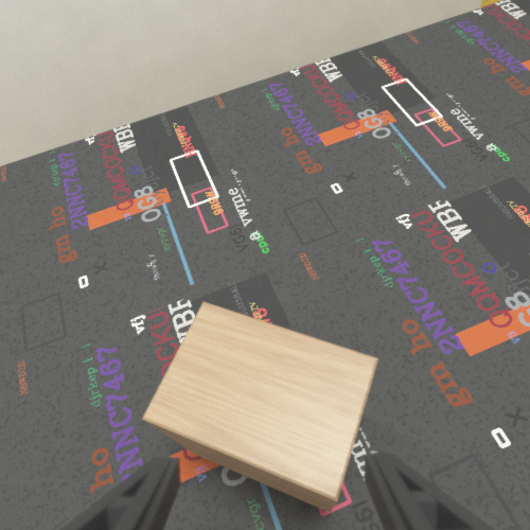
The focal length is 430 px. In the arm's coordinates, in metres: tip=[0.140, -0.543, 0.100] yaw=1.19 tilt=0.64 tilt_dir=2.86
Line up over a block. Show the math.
Block: pixel (265, 403)
Going straight down, the gripper lands at: (296, 506)
Offset right in the picture: about -0.007 m
Offset up in the picture: about 0.029 m
Picture right, in the arm's axes = (cos(yaw), sin(yaw)) = (cos(1.19), sin(1.19)) = (0.372, 0.928)
Picture up, in the arm's axes = (-sin(yaw), cos(yaw)) = (-0.928, 0.372)
Move = offset right * picture right + offset up * picture up = -0.007 * (0.372, 0.928) + 0.029 * (-0.928, 0.372) = (-0.030, 0.004) m
Target = tip + move = (0.140, -0.543) + (-0.030, 0.004) = (0.110, -0.539) m
Length of the move = sqrt((-0.030)^2 + 0.004^2) = 0.030 m
Lined up before the move (within 0.02 m)? 0.030 >= 0.02, so no
